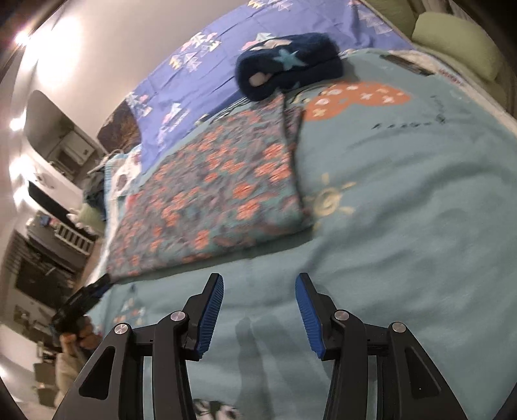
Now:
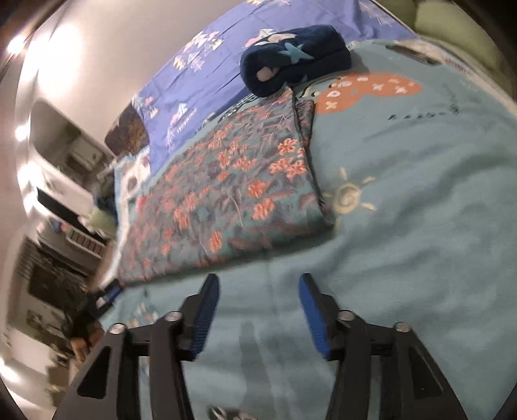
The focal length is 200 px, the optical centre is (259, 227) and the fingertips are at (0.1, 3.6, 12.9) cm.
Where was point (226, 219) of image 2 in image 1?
[213, 219]
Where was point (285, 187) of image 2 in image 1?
[269, 190]
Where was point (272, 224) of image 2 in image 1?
[256, 224]
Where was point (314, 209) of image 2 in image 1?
[295, 211]
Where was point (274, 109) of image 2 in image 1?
[264, 114]
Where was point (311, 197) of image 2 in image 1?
[292, 200]
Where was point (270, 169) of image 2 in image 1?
[256, 172]
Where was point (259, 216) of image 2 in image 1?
[244, 216]
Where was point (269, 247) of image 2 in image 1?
[253, 246]
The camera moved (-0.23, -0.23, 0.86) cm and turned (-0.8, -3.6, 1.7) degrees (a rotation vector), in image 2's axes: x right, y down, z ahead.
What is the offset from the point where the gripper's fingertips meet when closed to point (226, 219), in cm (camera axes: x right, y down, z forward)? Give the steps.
Match in image 1: (213, 219)
Lens distortion: small
With the camera's turn undone = (213, 219) rotated by (0.8, 3.6, -1.7) degrees = (226, 217)
Parallax in y = 217 − 219 = -2 px, too small to triangulate
Depth ≈ 17.1 cm
Right of the camera = (x − centre x) × depth ÷ focal length = (226 − 259) × 17.1 ÷ 200 = -2.8 cm
Down from the camera = (y − centre y) × depth ÷ focal length = (219 − 227) × 17.1 ÷ 200 = -0.7 cm
Offset = (right, down, depth) − fingertips = (-2.8, -0.7, 17.1) − (0.1, 3.6, 12.9) = (-2.9, -4.3, 4.2) cm
Is that point where the fingertips would close? no
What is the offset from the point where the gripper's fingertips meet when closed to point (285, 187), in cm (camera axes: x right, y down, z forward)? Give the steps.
Match in image 1: (269, 190)
Lens distortion: small
With the camera's turn undone = (269, 190) rotated by (0.8, 3.6, -1.7) degrees = (281, 186)
Parallax in x = 281 − 285 = -4 px, too small to triangulate
Depth ≈ 15.0 cm
Right of the camera = (x − centre x) × depth ÷ focal length = (285 − 259) × 15.0 ÷ 200 = 1.9 cm
Down from the camera = (y − centre y) × depth ÷ focal length = (187 − 227) × 15.0 ÷ 200 = -3.0 cm
Offset = (right, down, depth) − fingertips = (1.9, -3.0, 15.0) − (0.1, 3.6, 12.9) = (1.8, -6.6, 2.1) cm
Is that point where the fingertips would close? no
